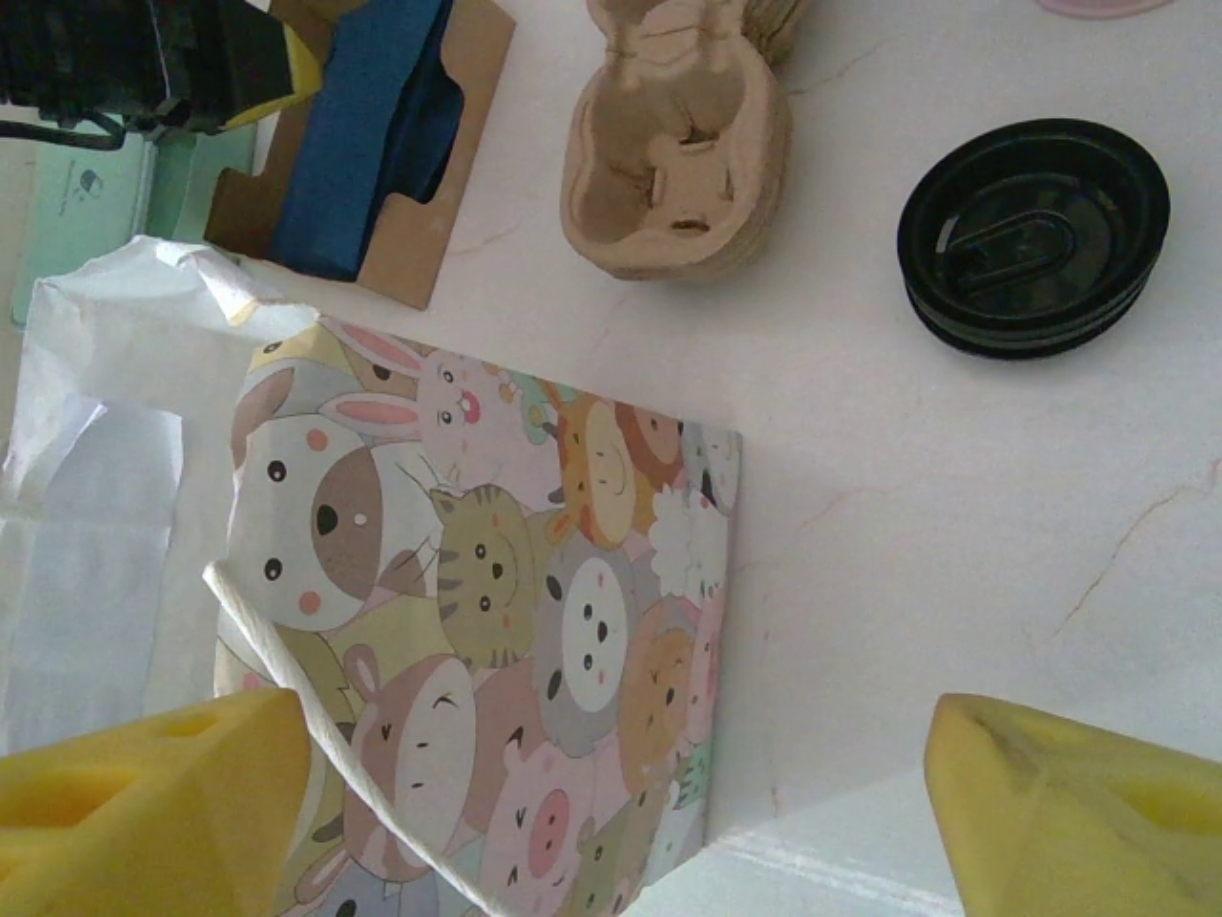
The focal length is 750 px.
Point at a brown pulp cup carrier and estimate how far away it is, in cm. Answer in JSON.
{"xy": [680, 123], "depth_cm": 37.1}
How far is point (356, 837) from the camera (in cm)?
17.3
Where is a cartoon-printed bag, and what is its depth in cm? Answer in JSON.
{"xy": [482, 549], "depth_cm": 21.1}
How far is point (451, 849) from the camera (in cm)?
19.6
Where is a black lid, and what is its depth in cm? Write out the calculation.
Pixel: (1033, 230)
Opposite edges: (1009, 127), (1065, 350)
Span in the image = √((1065 - 1009)² + (350 - 127)²) = 230 px
Real span ≈ 9.0 cm
Distance from the camera = focal length · real span / span in the image = 750 · 9.0 / 230 = 29.3 cm
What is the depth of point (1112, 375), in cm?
29.8
